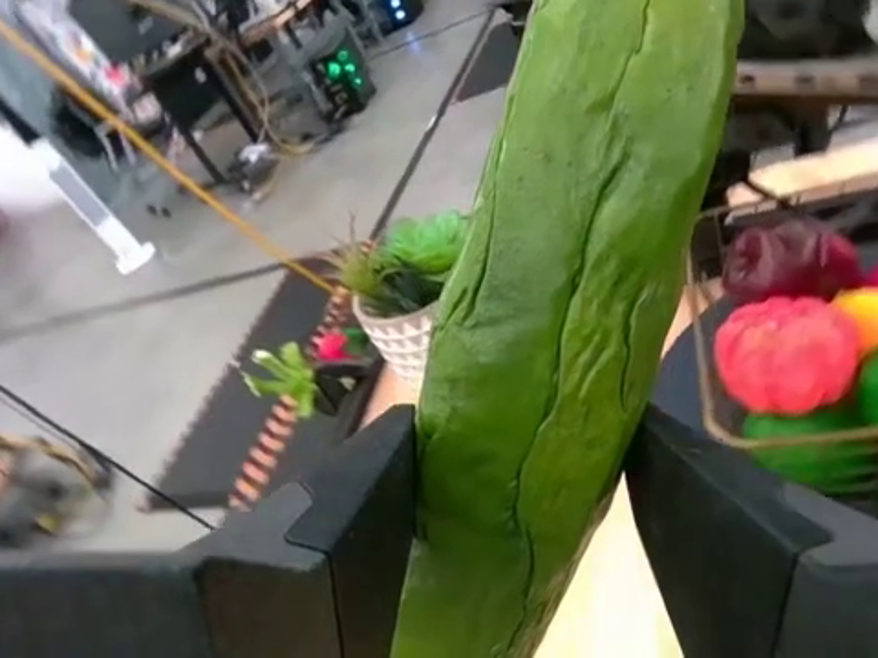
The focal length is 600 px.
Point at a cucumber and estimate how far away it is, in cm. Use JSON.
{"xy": [562, 291], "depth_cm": 8.8}
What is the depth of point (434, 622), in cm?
10.2
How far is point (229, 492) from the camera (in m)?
1.956
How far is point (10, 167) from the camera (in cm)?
470.5
